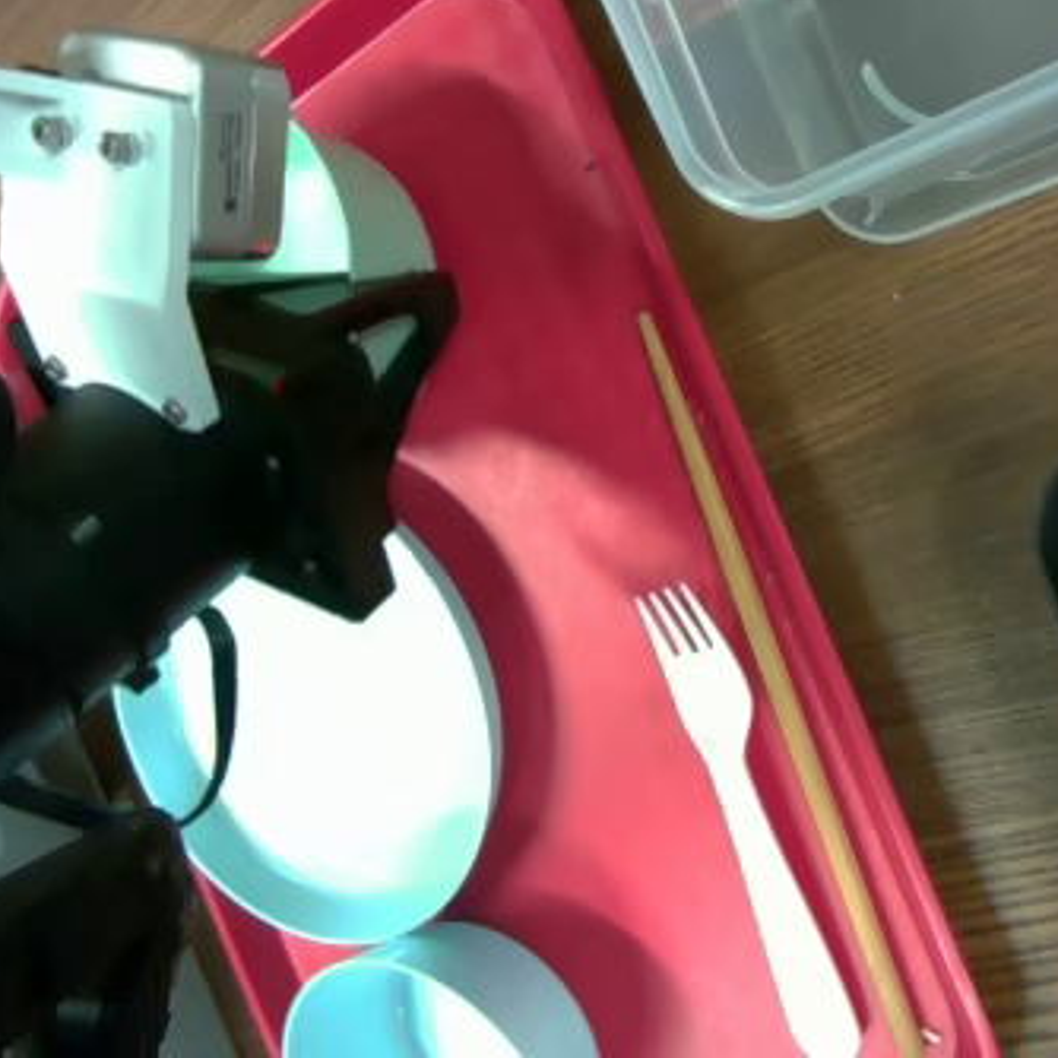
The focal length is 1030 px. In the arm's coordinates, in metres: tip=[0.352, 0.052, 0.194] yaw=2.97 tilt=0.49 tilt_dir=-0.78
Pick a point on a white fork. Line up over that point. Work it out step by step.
White fork: pixel (701, 666)
Spot straight below the gripper: (985, 505)
Error right in the image ≈ -0.082 m
Error up in the image ≈ -0.056 m
Image right, in the arm's axes = (cos(yaw), sin(yaw)) = (cos(2.97), sin(2.97)) = (-0.985, 0.171)
Image up, in the arm's axes = (-sin(yaw), cos(yaw)) = (-0.171, -0.985)
Move = error right · image right + error up · image up = -0.082 · (-0.985, 0.171) + (-0.056) · (-0.171, -0.985) = (0.090, 0.041) m
New position = tip + move = (0.352, 0.052) + (0.090, 0.041) = (0.442, 0.093) m
Distance to move = √(0.090² + 0.041²) = 0.099 m
Lined up to begin with (within 0.02 m)? 0.099 ≥ 0.02, so no
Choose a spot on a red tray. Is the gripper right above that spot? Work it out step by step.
Red tray: pixel (441, 74)
Spot straight below the gripper: (985, 505)
Error right in the image ≈ -0.173 m
Error up in the image ≈ 0.127 m
Image right, in the arm's axes = (cos(yaw), sin(yaw)) = (cos(2.97), sin(2.97)) = (-0.985, 0.171)
Image up, in the arm's axes = (-sin(yaw), cos(yaw)) = (-0.171, -0.985)
Move = error right · image right + error up · image up = -0.173 · (-0.985, 0.171) + 0.127 · (-0.171, -0.985) = (0.149, -0.155) m
New position = tip + move = (0.352, 0.052) + (0.149, -0.155) = (0.501, -0.103) m
Distance to move = √(0.149² + (-0.155)²) = 0.215 m
Lined up (within 0.02 m)? 0.215 ≥ 0.02, so no
